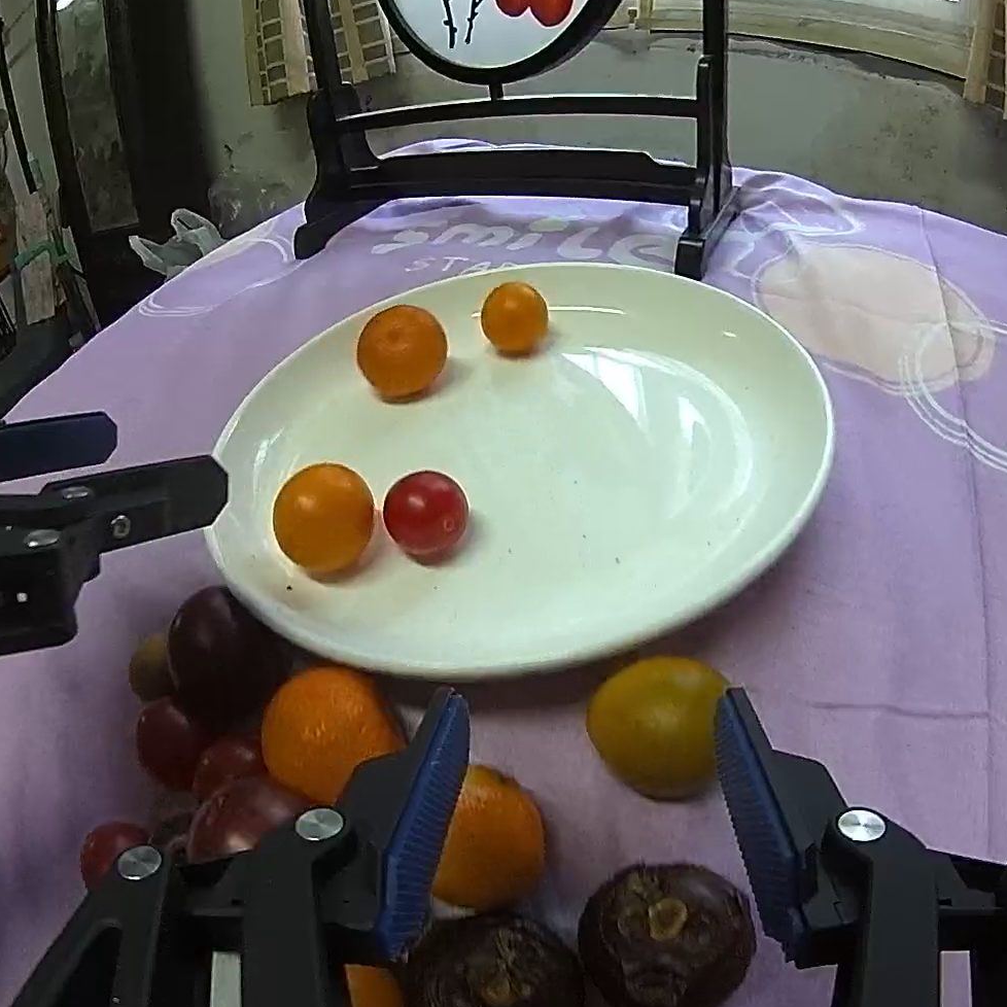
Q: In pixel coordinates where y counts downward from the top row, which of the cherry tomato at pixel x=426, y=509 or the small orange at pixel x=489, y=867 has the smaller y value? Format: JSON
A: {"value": "the cherry tomato"}
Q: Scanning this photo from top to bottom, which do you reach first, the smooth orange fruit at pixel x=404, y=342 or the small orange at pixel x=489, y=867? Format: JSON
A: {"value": "the smooth orange fruit"}
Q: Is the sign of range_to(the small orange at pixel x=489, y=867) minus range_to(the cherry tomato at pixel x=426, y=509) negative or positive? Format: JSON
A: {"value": "negative"}
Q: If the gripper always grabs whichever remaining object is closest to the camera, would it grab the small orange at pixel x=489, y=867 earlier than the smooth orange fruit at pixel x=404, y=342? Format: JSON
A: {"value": "yes"}
